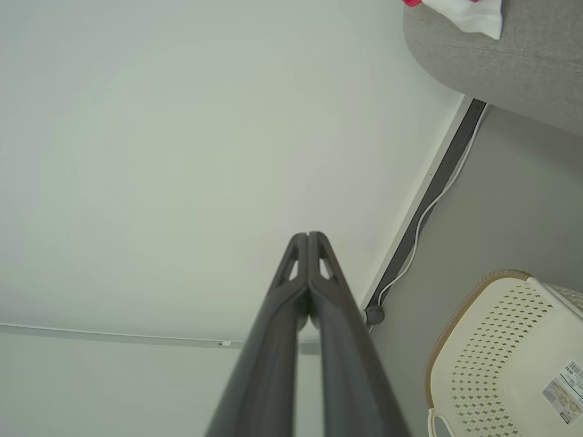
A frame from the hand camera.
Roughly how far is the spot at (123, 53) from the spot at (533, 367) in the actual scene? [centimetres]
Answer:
Around 81.6 cm, point to point.
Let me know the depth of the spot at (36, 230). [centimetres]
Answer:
Around 66.6 cm.
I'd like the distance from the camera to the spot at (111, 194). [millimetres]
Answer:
It's roughly 639 mm from the lens.
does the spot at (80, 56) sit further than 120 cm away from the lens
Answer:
nope
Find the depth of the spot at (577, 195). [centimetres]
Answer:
39.5 cm from the camera.
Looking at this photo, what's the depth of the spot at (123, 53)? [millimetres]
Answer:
Roughly 497 mm.
